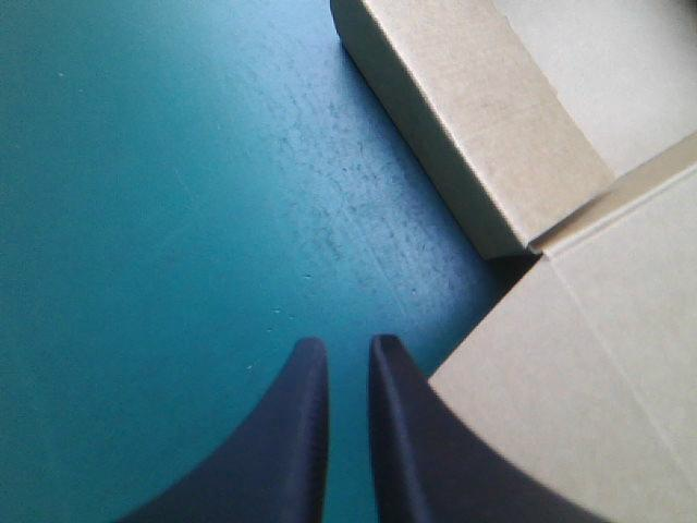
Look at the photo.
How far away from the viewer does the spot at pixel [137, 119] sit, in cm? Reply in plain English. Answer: Looks like 36.7 centimeters.
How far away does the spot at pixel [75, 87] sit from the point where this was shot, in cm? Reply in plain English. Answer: 37.2 centimeters.
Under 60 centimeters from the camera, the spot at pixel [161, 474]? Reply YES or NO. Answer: YES.
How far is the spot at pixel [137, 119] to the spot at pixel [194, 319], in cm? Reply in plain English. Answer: About 14.1 centimeters.
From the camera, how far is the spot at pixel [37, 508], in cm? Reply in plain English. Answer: Depth: 35.0 centimeters.
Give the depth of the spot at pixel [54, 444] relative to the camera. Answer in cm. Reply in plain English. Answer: Maybe 35.4 centimeters.
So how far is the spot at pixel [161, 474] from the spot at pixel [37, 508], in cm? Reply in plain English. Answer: approx 8.4 centimeters
